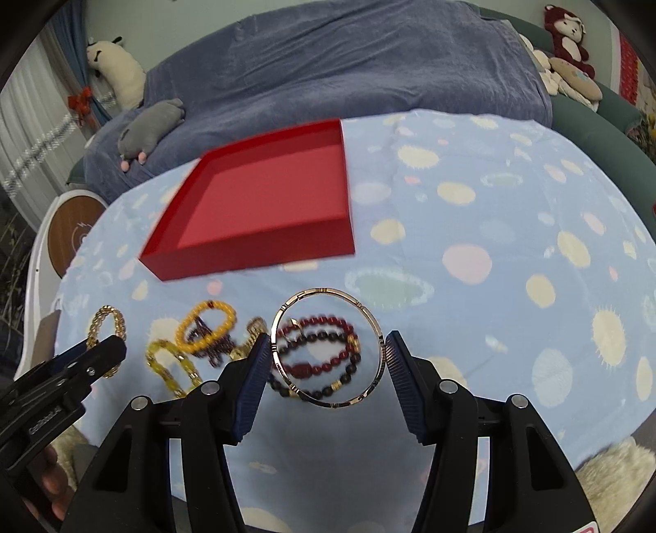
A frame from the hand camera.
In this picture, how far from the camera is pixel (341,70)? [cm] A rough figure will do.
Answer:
86
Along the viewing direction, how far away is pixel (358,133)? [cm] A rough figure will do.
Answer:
39
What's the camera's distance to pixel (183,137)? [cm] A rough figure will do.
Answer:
84
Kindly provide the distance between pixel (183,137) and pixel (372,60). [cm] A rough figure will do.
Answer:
90
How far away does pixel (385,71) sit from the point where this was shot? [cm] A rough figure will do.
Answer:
82
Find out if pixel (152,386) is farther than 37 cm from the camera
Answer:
nope
